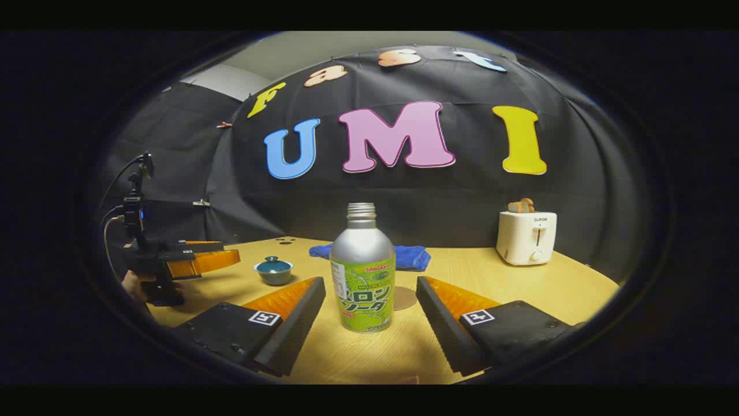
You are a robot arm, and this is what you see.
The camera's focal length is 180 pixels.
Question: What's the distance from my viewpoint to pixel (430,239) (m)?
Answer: About 0.570 meters.

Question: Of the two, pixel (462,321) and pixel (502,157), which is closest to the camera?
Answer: Pixel (462,321).

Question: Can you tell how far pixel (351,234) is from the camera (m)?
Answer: About 0.176 meters.

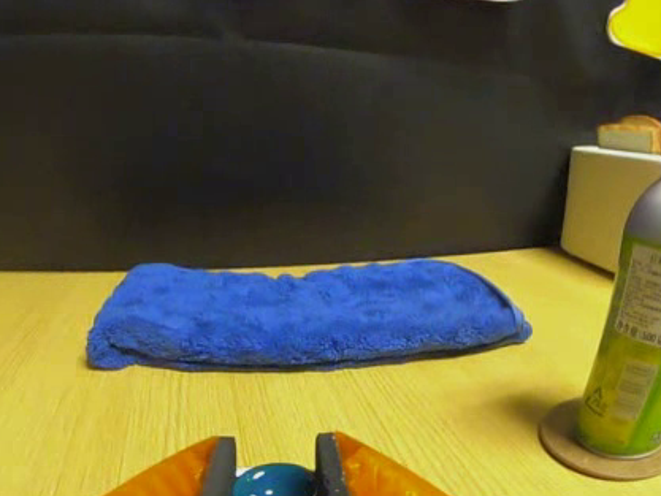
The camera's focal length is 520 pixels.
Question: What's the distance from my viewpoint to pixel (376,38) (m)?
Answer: About 0.480 meters.

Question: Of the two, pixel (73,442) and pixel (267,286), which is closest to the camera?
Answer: Pixel (73,442).

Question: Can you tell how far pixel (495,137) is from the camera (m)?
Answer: About 0.569 meters.

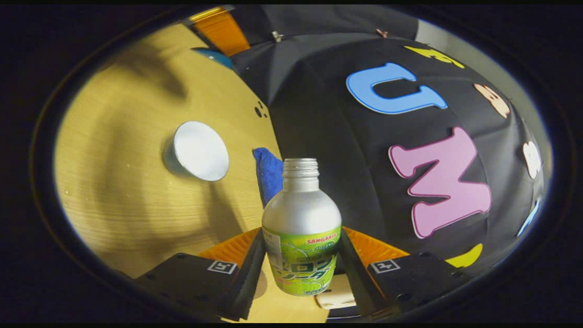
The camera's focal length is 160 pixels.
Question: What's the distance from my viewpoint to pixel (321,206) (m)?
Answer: About 0.111 meters.

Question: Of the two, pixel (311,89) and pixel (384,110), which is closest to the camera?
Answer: Pixel (384,110).

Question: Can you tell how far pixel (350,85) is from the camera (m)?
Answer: About 0.454 meters.

